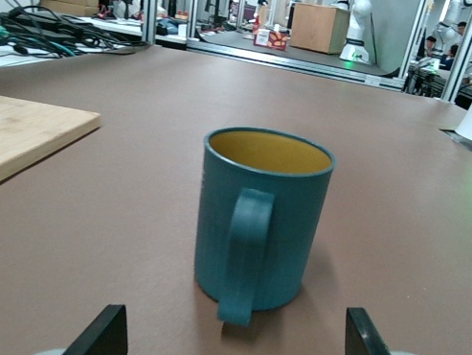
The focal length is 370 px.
Prompt: If the robot moves its gripper to the left, does the gripper head toward the cup? (Y/N)
Response: N

Prompt: What should the robot do to move the handle at [249, 230] to where the cup at [265, 177] is? Give the distances along the camera's left/right, up/down and forward/back.
Response: Right by 0.8 centimeters, up by 2.5 centimeters, forward by 1.6 centimeters

